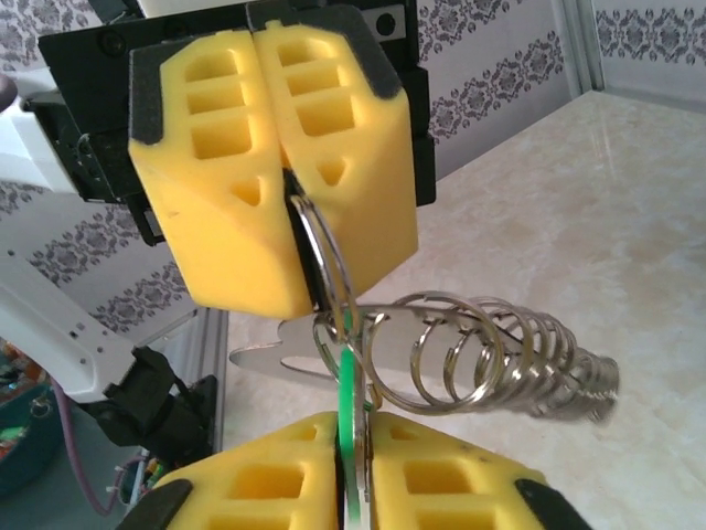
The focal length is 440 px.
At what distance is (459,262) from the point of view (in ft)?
1.794

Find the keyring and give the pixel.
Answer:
(320, 260)

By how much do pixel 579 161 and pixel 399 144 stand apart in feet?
1.955

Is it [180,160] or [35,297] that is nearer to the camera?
[180,160]

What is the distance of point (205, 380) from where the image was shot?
1.987 feet

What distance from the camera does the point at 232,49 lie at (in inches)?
3.55

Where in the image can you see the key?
(349, 381)

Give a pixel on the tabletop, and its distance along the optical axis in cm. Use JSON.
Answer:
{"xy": [596, 188], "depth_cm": 52.5}

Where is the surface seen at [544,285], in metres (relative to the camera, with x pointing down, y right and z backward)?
(0.017, 0.201, -0.454)

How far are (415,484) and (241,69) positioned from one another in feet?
0.272

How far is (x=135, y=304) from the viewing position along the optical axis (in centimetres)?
77.0

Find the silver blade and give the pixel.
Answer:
[270,359]

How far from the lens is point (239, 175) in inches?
2.72

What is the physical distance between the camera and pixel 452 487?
7.2 cm

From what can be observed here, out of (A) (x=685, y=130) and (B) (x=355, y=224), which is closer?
(B) (x=355, y=224)

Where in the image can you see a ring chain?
[496, 353]

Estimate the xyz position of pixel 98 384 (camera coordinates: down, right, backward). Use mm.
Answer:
(111, -246, -416)

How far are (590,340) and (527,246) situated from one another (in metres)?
0.154

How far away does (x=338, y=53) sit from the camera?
3.50 inches

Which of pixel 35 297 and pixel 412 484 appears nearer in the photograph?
pixel 412 484

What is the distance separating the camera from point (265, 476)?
0.071m

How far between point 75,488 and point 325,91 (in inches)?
26.89
